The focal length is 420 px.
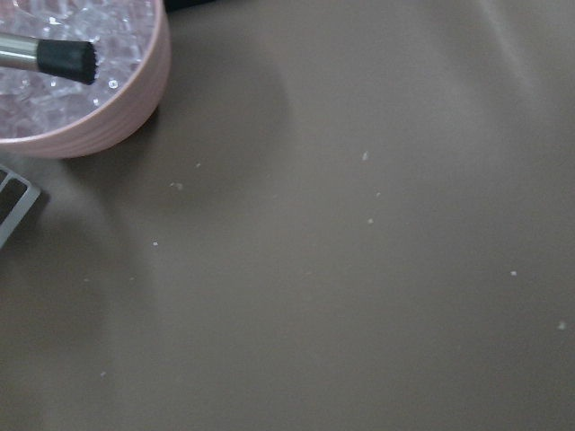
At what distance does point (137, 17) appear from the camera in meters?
0.350

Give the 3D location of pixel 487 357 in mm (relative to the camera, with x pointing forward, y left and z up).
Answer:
(302, -144, -101)

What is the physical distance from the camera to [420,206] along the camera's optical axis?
338 millimetres

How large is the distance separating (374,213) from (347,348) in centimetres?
10.8

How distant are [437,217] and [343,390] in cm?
15.1

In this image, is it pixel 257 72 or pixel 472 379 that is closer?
pixel 472 379

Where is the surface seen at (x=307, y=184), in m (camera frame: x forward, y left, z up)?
(0.351, -0.017, 0.028)

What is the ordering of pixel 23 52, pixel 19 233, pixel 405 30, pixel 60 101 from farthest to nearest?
pixel 405 30 → pixel 19 233 → pixel 60 101 → pixel 23 52

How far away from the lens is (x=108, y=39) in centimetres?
35.3

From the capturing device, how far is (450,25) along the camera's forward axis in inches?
15.10

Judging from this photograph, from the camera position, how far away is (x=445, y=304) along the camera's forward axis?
1.032 feet

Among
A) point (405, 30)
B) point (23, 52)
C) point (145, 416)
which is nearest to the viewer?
point (23, 52)

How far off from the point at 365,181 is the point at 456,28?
6.82 inches

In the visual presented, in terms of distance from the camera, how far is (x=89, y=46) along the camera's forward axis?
28.6 centimetres

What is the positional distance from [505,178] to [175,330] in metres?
0.290

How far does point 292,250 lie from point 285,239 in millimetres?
11

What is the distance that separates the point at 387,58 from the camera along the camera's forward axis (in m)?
0.379

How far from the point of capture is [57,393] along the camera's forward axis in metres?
0.320

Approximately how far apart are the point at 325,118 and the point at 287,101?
3.8 centimetres

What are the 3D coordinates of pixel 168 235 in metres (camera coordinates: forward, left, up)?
(0.349, 0.100, -0.015)

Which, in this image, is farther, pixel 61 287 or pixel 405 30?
pixel 405 30

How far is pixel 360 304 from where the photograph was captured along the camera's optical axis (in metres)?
0.320

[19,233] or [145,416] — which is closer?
[145,416]
